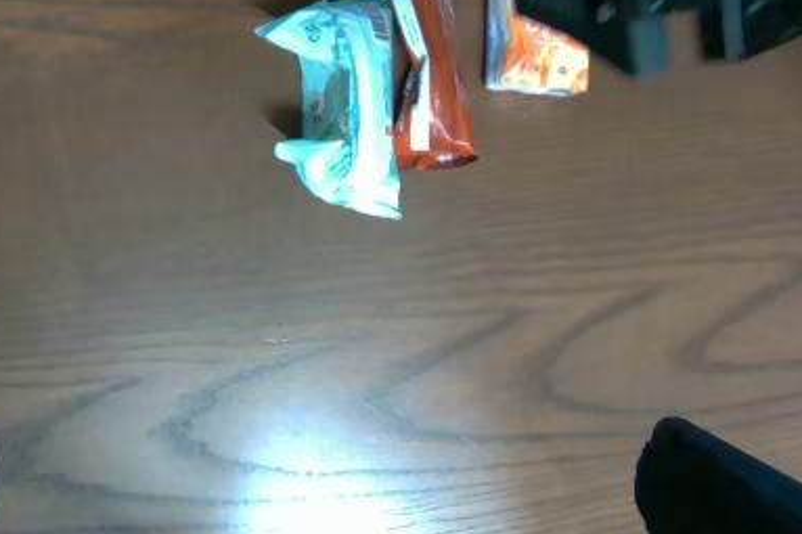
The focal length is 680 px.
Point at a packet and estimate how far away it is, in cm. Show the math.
Pixel: (336, 34)
Edges: (323, 1), (331, 201)
Size in pixels = √((331 - 323)² + (201 - 1)²) = 200 px
Physical size ≈ 10.2 cm
Depth = focal length × physical size / size in pixels = 680 × 10.2 / 200 = 34.7 cm
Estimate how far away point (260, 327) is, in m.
0.38
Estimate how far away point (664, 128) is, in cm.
40.1
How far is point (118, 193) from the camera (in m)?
0.37
